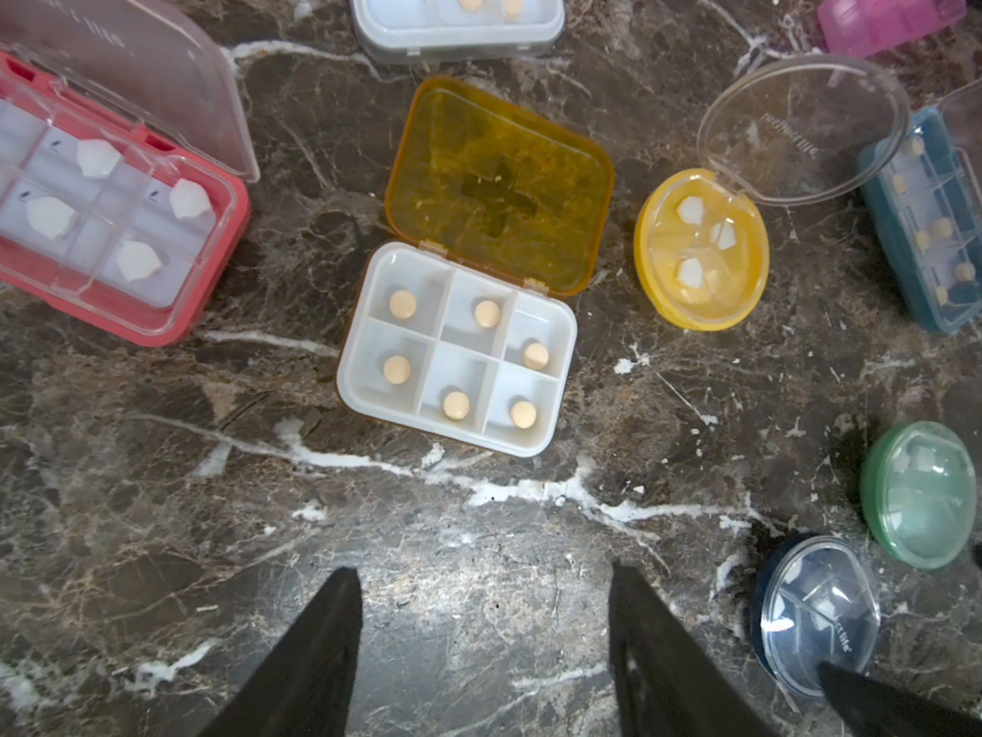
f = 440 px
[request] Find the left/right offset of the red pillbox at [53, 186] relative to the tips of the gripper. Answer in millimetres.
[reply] 154 to the left
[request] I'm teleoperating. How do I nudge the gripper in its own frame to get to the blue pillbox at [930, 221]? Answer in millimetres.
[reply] 272 to the right; 33 up; 205 forward
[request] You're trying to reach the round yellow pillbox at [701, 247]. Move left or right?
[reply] right
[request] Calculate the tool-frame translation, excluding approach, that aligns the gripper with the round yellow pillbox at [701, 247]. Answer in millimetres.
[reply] 113 to the right; 30 up
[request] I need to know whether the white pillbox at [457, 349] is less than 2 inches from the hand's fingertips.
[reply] No
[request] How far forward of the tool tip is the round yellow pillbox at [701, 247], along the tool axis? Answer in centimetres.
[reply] 16.1
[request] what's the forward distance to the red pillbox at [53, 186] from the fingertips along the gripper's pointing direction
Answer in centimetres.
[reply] 10.2
